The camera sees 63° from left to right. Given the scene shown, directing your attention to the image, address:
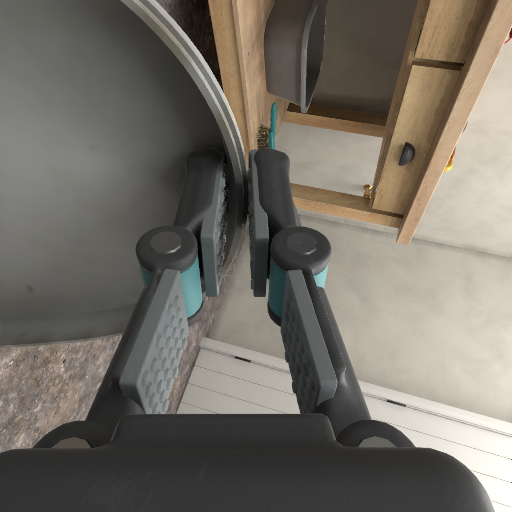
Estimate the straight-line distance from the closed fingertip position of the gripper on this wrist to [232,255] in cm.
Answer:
2.2

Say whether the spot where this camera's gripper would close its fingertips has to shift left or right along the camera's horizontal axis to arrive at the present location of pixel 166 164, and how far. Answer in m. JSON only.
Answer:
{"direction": "left", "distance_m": 0.025}

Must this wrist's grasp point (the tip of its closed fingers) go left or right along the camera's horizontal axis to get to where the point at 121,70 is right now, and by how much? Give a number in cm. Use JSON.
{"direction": "left", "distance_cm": 3.3}

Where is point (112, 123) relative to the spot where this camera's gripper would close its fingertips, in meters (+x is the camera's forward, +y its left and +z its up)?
(-0.003, 0.039, 0.025)

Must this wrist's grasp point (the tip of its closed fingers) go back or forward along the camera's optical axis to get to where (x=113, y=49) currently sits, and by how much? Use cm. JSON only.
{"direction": "back", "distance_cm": 1.8}

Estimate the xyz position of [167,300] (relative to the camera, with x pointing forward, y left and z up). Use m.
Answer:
(0.090, 0.019, -0.010)

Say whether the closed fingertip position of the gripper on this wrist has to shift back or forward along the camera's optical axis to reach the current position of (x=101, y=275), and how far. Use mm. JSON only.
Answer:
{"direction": "forward", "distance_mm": 46}

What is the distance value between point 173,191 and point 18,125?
0.172ft

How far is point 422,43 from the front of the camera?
1015mm

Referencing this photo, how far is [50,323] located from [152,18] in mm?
149

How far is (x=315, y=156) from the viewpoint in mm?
2276

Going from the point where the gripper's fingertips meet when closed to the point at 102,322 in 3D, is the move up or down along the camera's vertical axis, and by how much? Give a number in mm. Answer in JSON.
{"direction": "down", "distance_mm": 47}

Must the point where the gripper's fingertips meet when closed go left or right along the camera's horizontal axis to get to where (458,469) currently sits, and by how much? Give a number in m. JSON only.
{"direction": "right", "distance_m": 0.032}

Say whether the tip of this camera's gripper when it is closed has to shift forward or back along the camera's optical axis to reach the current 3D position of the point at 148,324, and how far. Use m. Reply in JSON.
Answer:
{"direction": "back", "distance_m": 0.050}

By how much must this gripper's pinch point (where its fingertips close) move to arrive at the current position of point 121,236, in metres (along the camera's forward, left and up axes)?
(0.030, 0.047, -0.009)

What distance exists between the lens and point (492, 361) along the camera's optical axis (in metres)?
2.234

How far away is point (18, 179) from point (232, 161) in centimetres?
8.0

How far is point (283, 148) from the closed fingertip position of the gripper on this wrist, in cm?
224.1

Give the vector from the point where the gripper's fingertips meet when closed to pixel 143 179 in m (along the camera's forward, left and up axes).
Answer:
(0.012, 0.034, 0.010)

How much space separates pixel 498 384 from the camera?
2175 mm
